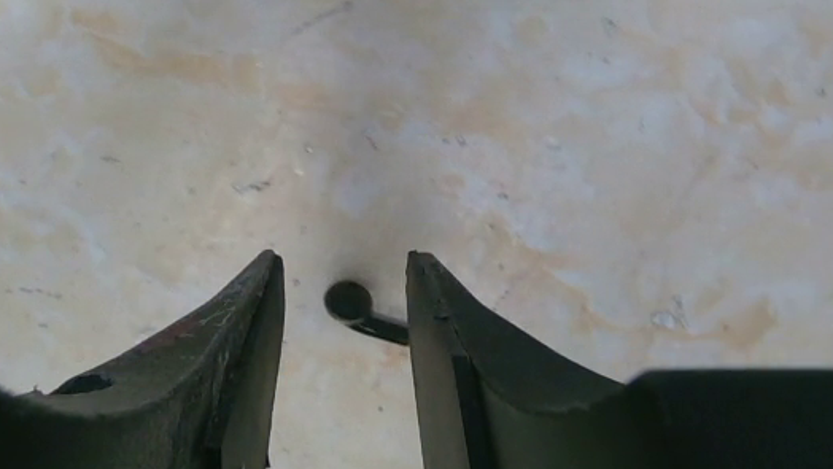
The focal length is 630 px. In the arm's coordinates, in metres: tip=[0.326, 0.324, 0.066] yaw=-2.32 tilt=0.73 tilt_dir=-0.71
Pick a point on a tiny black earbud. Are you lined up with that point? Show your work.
Tiny black earbud: at (348, 299)
Where the gripper would land if lowered vertically: (354, 218)
Error right in the picture ≈ -0.002 m
Error up in the picture ≈ -0.026 m
Picture right, in the arm's axes = (cos(yaw), sin(yaw)) = (cos(-2.32), sin(-2.32)) = (-0.681, -0.732)
Picture up, in the arm's axes = (-sin(yaw), cos(yaw)) = (0.732, -0.681)
Move = error right × picture right + error up × picture up = -0.002 × (-0.681, -0.732) + (-0.026) × (0.732, -0.681) = (-0.018, 0.019) m
Target = tip + move = (0.326, 0.324) + (-0.018, 0.019) = (0.308, 0.343) m
Length of the move = √((-0.018)² + 0.019²) = 0.026 m
Lined up (within 0.02 m)? 0.026 ≥ 0.02, so no
